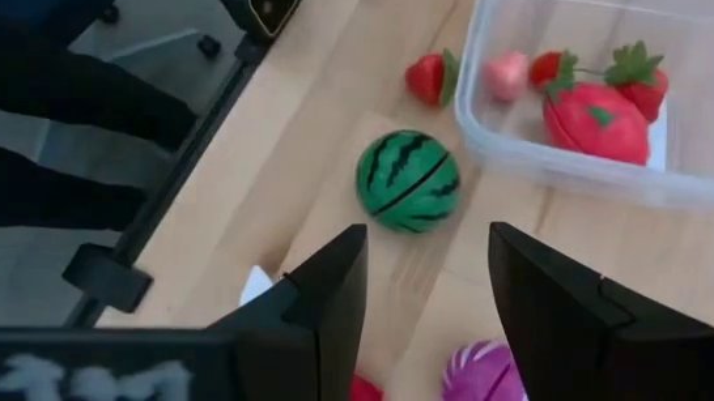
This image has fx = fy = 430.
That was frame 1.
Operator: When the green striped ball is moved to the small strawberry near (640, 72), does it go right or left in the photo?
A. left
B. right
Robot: B
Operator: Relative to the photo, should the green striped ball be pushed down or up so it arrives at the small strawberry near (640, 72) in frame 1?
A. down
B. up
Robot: B
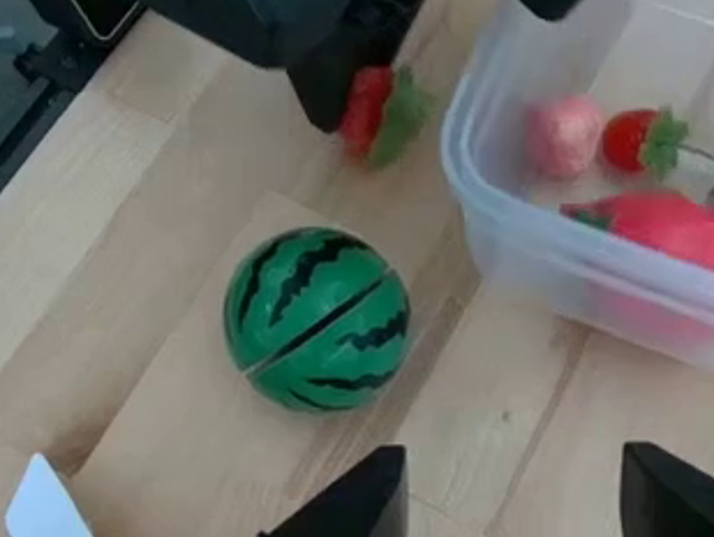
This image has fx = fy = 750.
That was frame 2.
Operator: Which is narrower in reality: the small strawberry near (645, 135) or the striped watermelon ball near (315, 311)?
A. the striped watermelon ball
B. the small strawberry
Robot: B
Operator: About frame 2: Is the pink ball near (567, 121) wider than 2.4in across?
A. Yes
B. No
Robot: B
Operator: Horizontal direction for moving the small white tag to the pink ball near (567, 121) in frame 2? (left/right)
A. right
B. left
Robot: A
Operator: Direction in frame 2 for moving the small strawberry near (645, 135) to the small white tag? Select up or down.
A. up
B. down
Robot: B
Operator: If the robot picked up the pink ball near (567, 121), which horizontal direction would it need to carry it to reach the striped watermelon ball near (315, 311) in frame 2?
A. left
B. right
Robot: A
